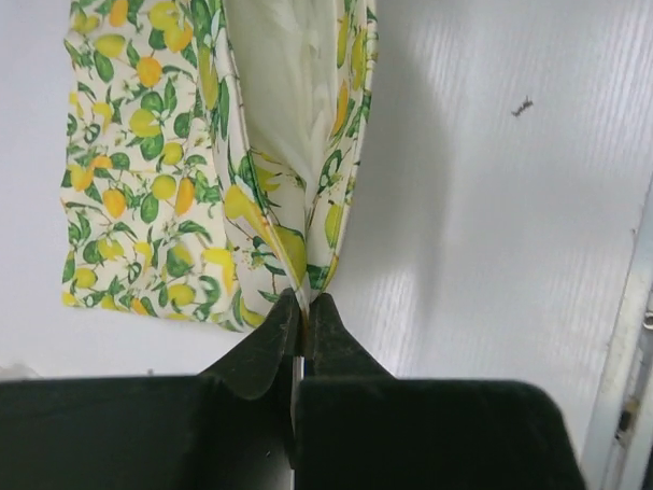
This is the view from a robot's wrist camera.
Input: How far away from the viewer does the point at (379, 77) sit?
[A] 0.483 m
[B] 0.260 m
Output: [B] 0.260 m
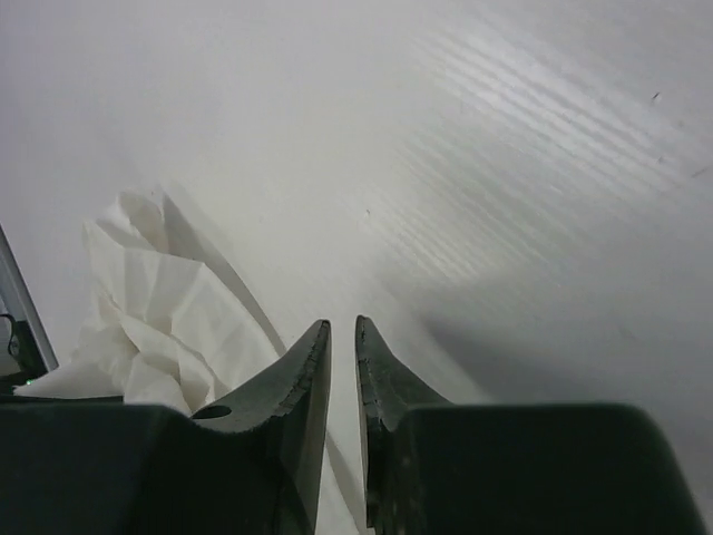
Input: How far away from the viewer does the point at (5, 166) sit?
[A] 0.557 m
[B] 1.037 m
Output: [A] 0.557 m
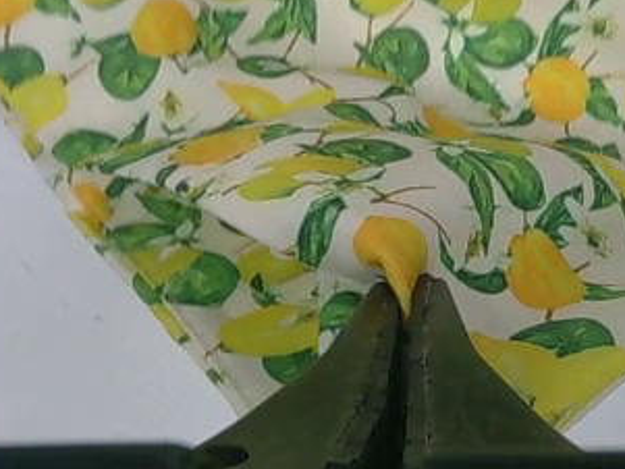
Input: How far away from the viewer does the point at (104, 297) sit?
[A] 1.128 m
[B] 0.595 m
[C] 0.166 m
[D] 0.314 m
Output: [D] 0.314 m
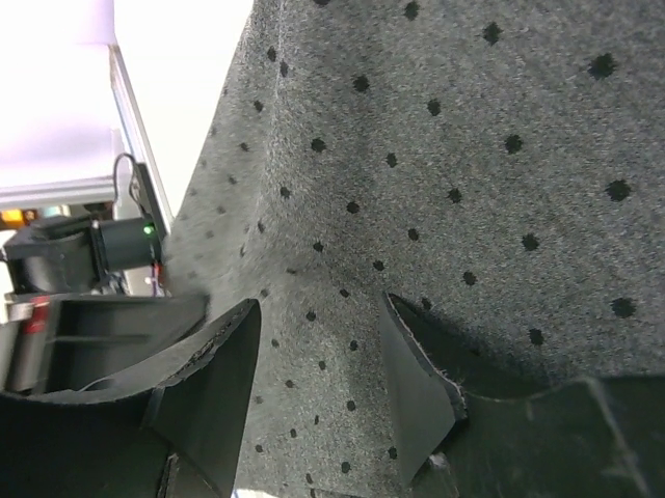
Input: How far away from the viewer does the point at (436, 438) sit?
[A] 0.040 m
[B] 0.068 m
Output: [B] 0.068 m
